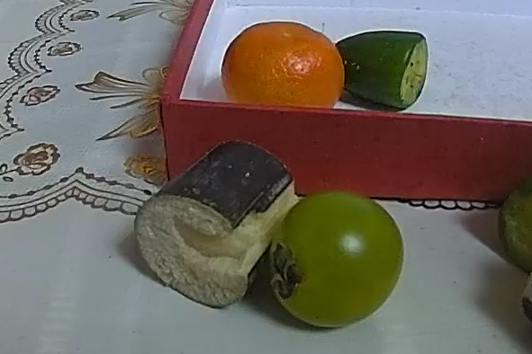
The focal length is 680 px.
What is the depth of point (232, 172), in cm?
17.2
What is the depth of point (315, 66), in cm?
23.1
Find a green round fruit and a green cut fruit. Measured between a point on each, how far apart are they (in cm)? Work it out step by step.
Green round fruit: pixel (334, 259), depth: about 15.5 cm
Green cut fruit: pixel (384, 64), depth: about 24.2 cm
Offset across the image: about 7.0 cm
Depth offset = 24.2 - 15.5 = 8.7 cm
Distance = sqrt(offset across the image^2 + depth offset^2) = sqrt(7.0^2 + 8.7^2) = 11.2 cm
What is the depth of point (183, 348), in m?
0.162
